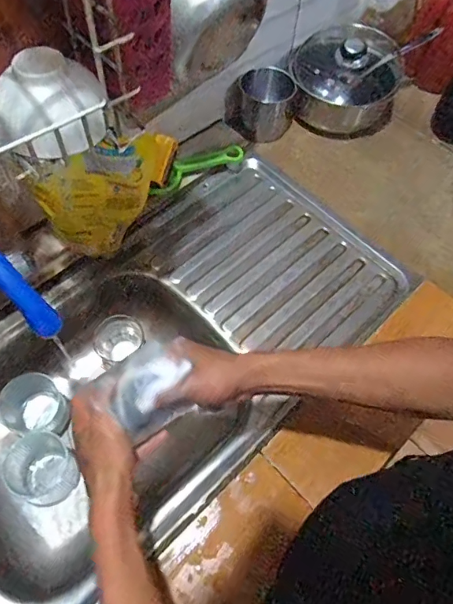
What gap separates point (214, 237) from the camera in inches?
30.80

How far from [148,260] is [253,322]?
0.662 feet

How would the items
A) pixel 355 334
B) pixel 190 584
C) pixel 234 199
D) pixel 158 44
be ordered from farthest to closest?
pixel 234 199 > pixel 355 334 > pixel 190 584 > pixel 158 44

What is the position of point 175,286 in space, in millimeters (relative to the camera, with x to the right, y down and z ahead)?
(-83, -25, 730)

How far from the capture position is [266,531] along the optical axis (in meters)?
0.549

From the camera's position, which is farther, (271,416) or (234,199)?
(234,199)

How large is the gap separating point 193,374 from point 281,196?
488 mm

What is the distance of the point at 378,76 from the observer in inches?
36.02

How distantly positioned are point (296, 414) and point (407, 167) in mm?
564

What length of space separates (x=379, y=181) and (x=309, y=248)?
0.247 m

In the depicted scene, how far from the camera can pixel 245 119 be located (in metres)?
0.860

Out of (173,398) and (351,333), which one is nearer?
(173,398)

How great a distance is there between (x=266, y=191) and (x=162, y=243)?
225 mm

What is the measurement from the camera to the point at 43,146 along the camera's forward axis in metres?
0.392

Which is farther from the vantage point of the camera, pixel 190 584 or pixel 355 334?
pixel 355 334

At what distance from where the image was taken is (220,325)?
69.8 cm

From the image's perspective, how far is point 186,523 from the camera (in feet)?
1.828

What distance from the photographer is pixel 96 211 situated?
0.632 m

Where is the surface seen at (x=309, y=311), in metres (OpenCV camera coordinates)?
(0.131, 0.014, 0.720)

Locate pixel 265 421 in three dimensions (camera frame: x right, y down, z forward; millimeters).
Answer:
(53, 161, 629)

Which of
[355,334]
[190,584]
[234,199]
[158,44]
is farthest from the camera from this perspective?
[234,199]

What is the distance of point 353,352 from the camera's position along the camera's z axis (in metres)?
0.458

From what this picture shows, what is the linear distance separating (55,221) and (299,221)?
1.333ft
